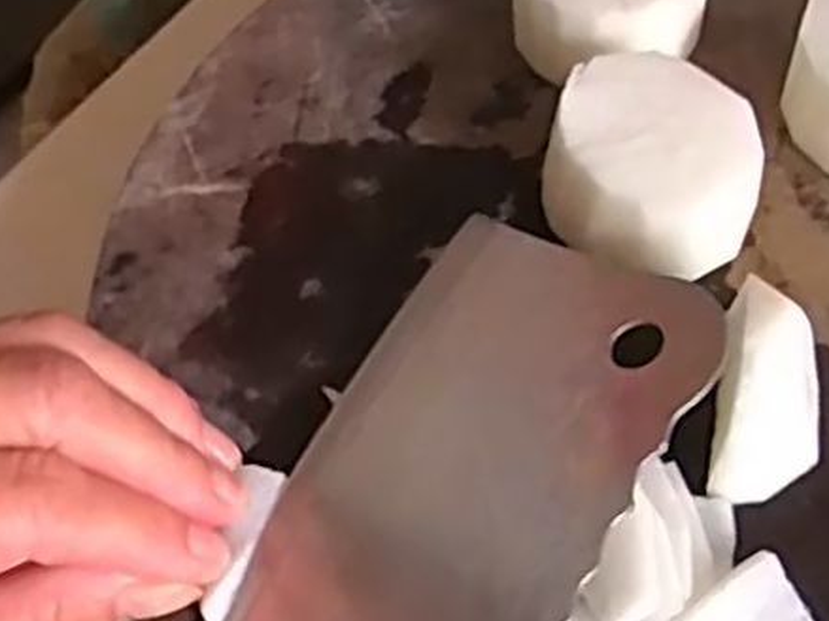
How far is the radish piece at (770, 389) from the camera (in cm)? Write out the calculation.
Edges: (760, 277), (734, 505)
Physical span ~ 4.9 cm
Span in pixels = sqrt((760 - 734)**2 + (505 - 277)**2) = 229 px
Focal length ~ 1130 px
Distance = focal length * physical span / span in pixels = 1130 * 4.9 / 229 = 24.2 cm
